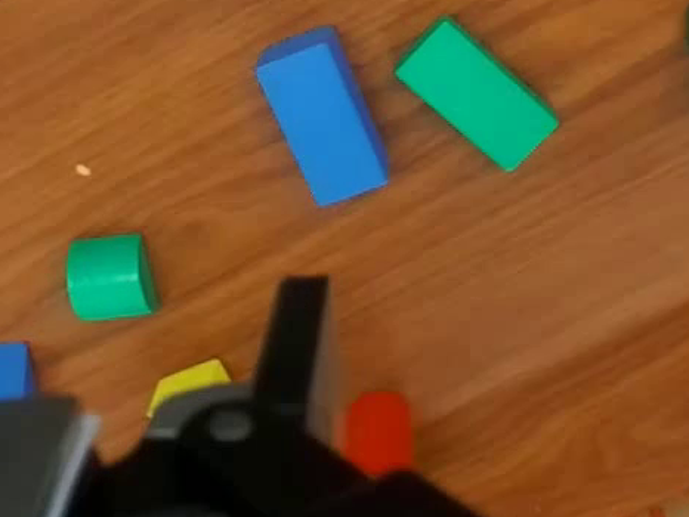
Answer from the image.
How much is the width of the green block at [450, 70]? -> around 0.030 metres
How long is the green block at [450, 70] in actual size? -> around 0.060 metres
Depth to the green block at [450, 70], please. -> around 0.403 metres
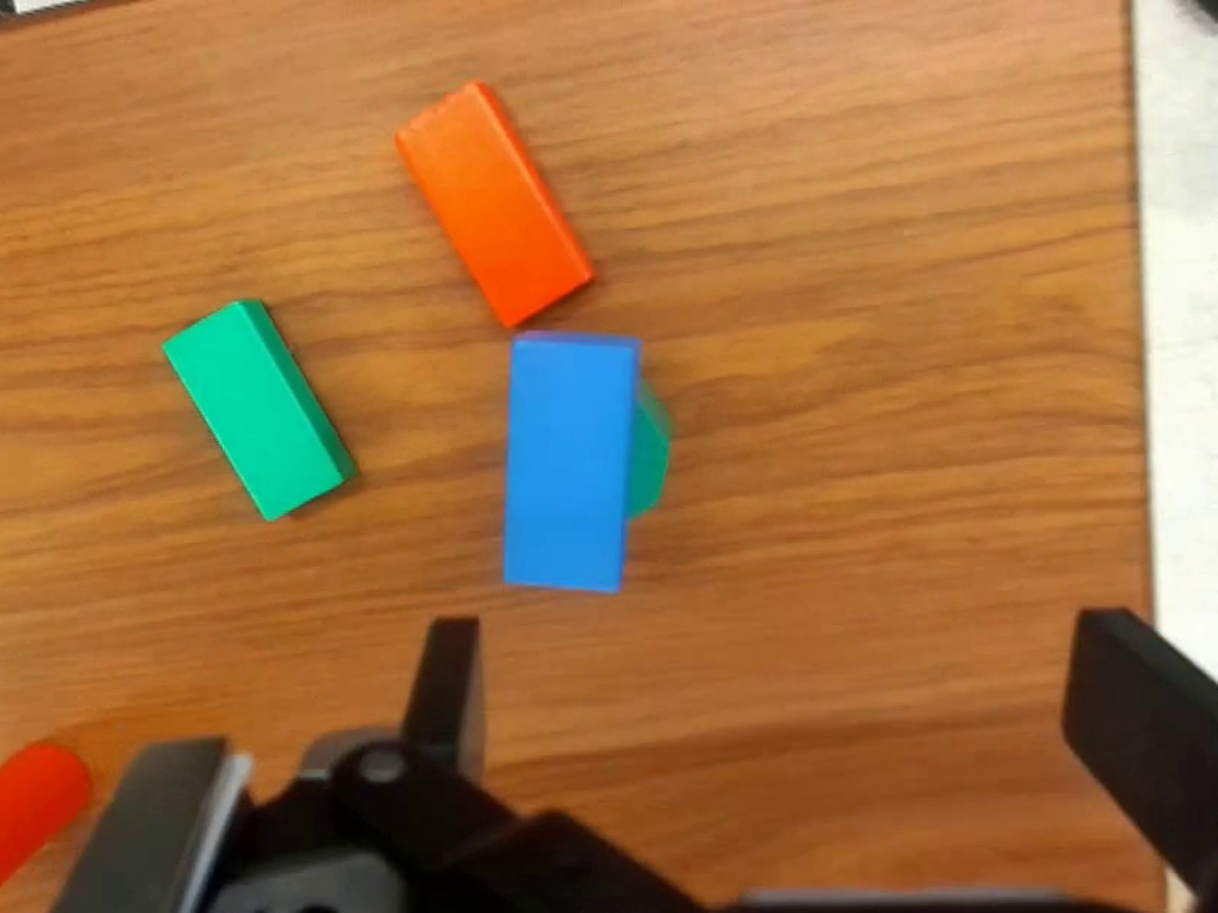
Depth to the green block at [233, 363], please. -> around 0.313 metres
